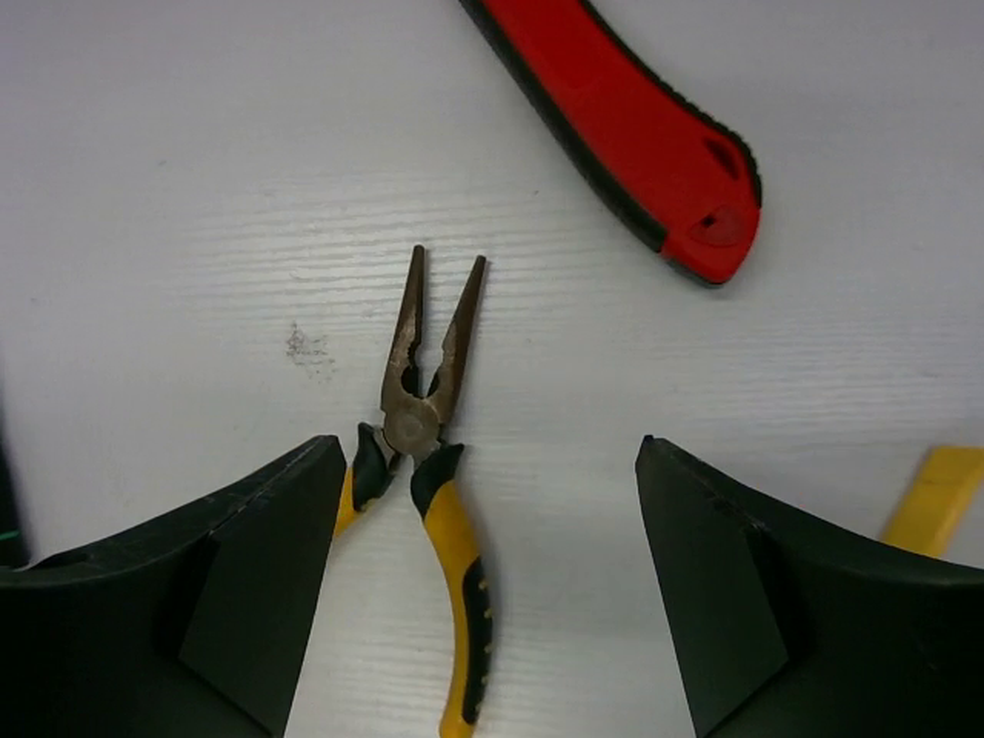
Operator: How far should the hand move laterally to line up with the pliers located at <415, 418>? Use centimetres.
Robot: left: 2.3 centimetres
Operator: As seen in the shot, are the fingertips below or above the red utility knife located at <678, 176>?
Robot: below
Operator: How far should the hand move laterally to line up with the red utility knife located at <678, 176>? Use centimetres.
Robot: right: 5.5 centimetres
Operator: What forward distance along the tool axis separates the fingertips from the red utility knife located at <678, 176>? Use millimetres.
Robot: ~74 millimetres
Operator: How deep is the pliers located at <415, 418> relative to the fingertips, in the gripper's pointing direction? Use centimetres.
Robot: ~3.4 centimetres
